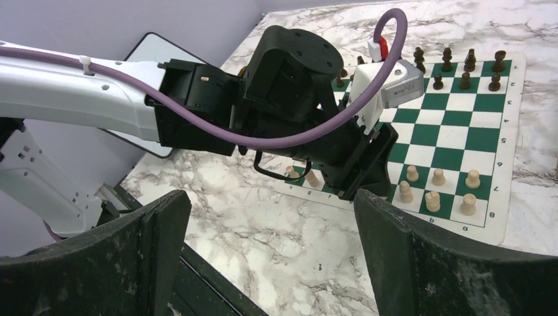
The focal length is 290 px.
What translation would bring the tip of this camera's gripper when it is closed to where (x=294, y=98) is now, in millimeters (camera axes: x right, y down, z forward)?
(17, -70, 88)

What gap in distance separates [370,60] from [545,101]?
0.302 metres

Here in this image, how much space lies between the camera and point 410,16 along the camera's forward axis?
2.033 ft

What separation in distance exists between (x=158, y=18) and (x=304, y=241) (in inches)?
27.34

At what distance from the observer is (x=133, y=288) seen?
9.4 centimetres

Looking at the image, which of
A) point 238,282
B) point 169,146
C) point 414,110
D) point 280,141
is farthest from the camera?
point 414,110

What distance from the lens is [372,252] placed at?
12.1cm

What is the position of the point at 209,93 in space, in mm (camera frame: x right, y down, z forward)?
(-62, -59, 251)

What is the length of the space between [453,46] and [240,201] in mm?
486

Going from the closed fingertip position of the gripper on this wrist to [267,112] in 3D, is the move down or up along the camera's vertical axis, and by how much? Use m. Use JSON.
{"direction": "up", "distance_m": 0.061}

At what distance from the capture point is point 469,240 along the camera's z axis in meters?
0.080

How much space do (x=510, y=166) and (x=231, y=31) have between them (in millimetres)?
840

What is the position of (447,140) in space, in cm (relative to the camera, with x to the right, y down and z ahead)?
(24.8, -2.9, 42.2)

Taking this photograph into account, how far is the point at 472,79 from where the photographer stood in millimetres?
463

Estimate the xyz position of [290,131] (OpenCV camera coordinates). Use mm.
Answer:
(10, -27, 276)

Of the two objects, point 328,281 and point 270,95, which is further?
point 328,281

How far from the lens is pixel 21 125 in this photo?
0.334 metres

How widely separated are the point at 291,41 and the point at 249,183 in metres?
0.356

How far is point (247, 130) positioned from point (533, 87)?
17.08 inches

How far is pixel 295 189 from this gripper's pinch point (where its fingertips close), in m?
0.346

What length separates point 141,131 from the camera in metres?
0.262

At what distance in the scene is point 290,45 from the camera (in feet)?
0.730

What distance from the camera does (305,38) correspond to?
0.783 feet

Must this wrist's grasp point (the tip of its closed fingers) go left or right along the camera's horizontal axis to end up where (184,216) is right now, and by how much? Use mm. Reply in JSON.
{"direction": "left", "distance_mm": 43}

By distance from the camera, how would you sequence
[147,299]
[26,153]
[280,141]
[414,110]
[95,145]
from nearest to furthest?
[147,299] < [280,141] < [26,153] < [414,110] < [95,145]

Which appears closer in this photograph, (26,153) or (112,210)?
(26,153)

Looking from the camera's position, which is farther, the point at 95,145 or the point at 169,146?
the point at 95,145
